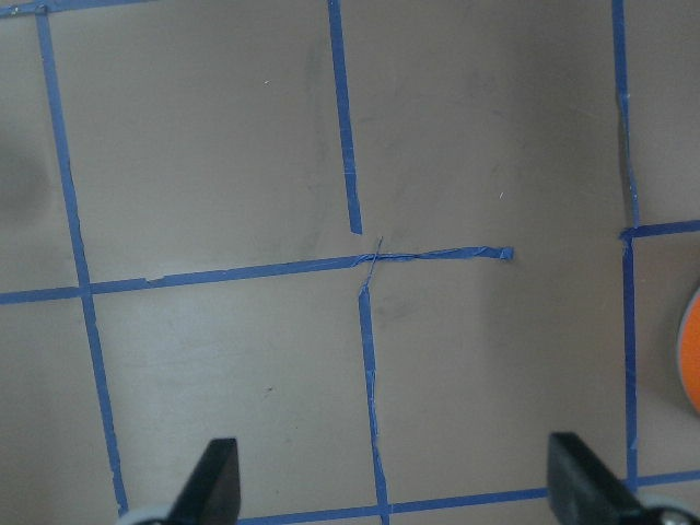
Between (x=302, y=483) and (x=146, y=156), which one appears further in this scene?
(x=302, y=483)

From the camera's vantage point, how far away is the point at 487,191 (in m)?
0.441

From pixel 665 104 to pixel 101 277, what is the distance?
51.3 cm

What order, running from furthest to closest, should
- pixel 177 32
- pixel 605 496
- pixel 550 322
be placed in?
pixel 550 322 > pixel 177 32 > pixel 605 496

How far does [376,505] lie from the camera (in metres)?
0.482

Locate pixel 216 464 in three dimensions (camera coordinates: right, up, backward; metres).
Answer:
(-0.036, -0.052, -0.128)

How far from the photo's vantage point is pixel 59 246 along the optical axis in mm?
442

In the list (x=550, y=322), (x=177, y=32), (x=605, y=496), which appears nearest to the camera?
(x=605, y=496)

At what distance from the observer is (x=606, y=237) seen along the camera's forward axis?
448 mm

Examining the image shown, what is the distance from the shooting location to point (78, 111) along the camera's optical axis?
42.5cm

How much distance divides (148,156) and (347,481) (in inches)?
13.62

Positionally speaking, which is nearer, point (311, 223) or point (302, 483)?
point (311, 223)

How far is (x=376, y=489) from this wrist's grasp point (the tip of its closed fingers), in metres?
0.357

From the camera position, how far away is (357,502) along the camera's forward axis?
481mm

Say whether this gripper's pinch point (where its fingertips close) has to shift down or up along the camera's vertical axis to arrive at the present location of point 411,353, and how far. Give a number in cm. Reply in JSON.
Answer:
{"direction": "down", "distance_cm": 2.6}

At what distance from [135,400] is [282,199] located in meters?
0.230

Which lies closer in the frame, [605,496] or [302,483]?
[605,496]

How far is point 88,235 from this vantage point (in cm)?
44.1

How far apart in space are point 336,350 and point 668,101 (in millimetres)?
361

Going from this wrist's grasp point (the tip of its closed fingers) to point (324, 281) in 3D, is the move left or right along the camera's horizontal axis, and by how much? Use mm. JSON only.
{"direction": "left", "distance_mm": 40}

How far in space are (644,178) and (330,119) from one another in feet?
0.913

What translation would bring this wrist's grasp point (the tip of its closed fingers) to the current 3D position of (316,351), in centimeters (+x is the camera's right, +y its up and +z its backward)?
(-4.7, -2.4, -29.9)

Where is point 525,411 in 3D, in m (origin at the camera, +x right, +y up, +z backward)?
(0.157, -0.142, -0.470)

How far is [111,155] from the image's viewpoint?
0.431 meters

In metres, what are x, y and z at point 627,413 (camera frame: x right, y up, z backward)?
(0.254, -0.145, -0.472)

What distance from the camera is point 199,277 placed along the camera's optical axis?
17.63 inches

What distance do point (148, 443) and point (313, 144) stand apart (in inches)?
12.36
